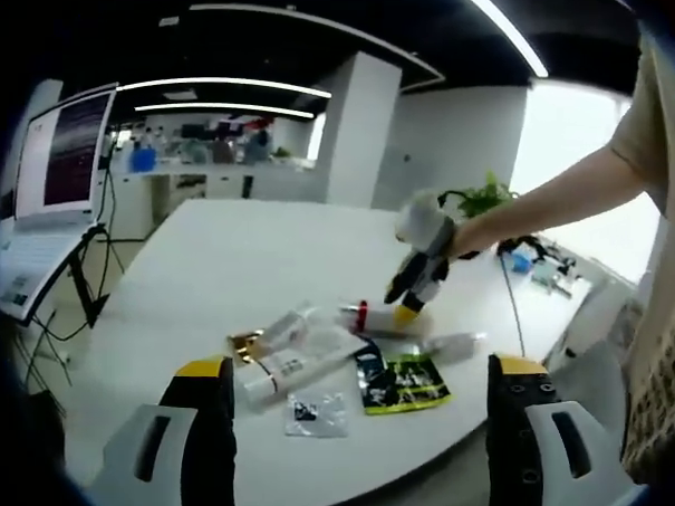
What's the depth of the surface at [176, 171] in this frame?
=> Looking through the camera, the surface at [176, 171] is about 195.8 centimeters away.
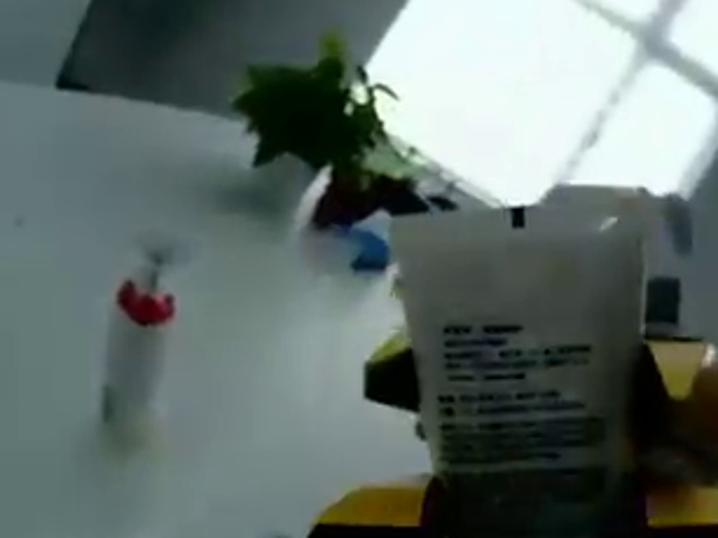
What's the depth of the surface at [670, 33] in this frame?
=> Looking through the camera, the surface at [670, 33] is about 186.2 centimeters away.
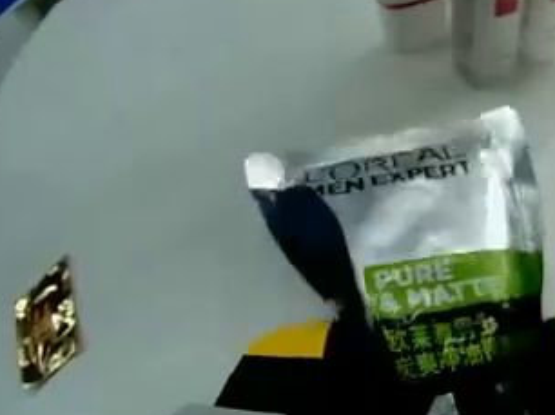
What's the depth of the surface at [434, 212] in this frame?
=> Looking through the camera, the surface at [434, 212] is about 11.6 centimeters away.
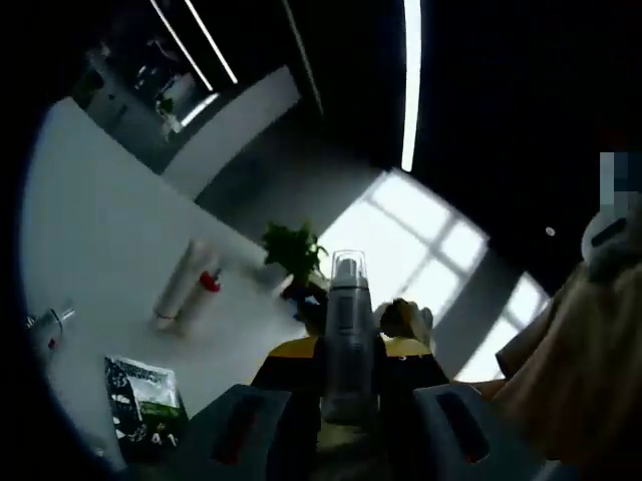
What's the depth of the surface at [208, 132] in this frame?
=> Looking through the camera, the surface at [208, 132] is about 192.0 centimeters away.
